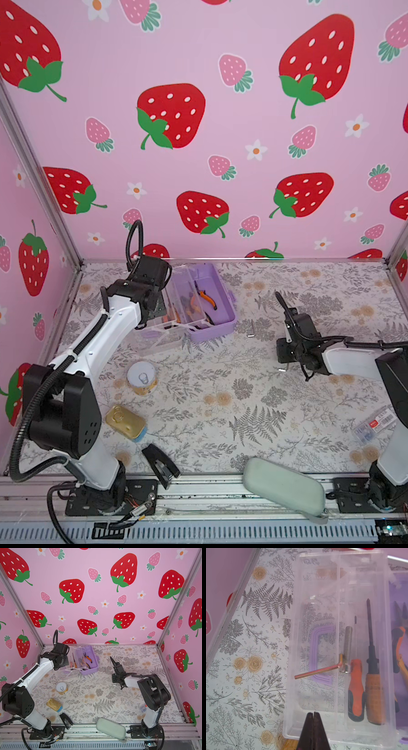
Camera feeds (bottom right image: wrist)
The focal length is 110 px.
Question: the depth at point (310,716)? Roughly is fine. Answer in a sentence.
Answer: It's 9 cm away.

Question: Tell me how far into the scene point (215,606) sits, measured from the camera. Roughly is fine. Tell me briefly.
Answer: Around 35 cm.

Question: Which is the more faraway one, point (262,596) or point (306,644)? Answer in a sentence.
Answer: The more distant is point (262,596).

Question: Along the viewing direction, how far away is point (220,638)? Roughly is fine. Answer in a sentence.
Answer: I'd say 33 cm.

